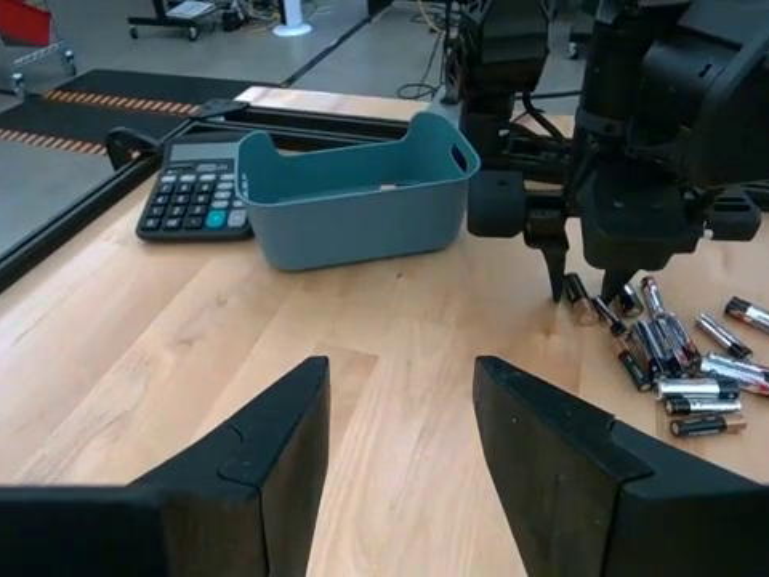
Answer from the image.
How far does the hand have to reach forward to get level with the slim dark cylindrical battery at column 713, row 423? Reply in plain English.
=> In the pointing direction, the distance still to close between the jaws and the slim dark cylindrical battery at column 713, row 423 is 17.8 centimetres.
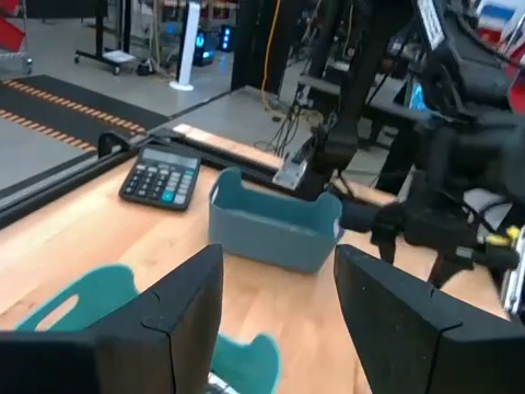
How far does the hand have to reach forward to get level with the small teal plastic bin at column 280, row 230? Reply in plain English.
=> In the pointing direction, the distance still to close between the jaws and the small teal plastic bin at column 280, row 230 is 34.7 centimetres.
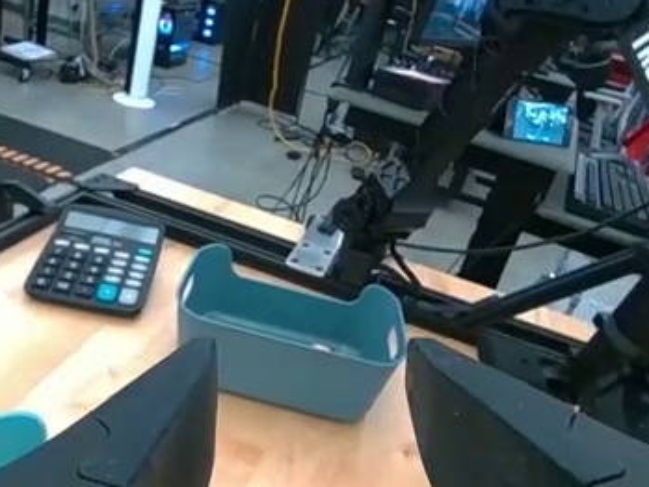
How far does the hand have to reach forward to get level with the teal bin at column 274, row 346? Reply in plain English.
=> In the pointing direction, the distance still to close between the jaws and the teal bin at column 274, row 346 is 34.1 centimetres.
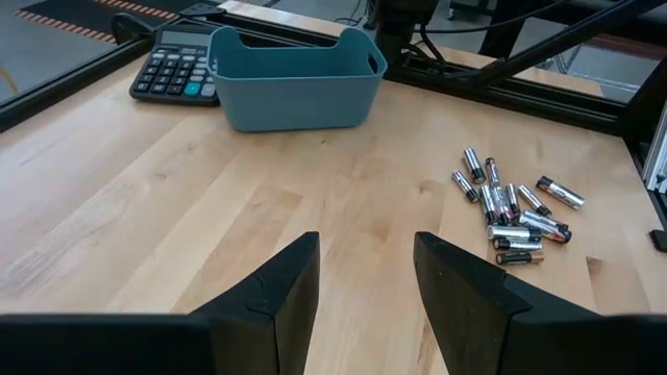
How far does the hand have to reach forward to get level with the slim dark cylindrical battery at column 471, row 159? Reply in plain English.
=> In the pointing direction, the distance still to close between the jaws and the slim dark cylindrical battery at column 471, row 159 is 29.2 centimetres.
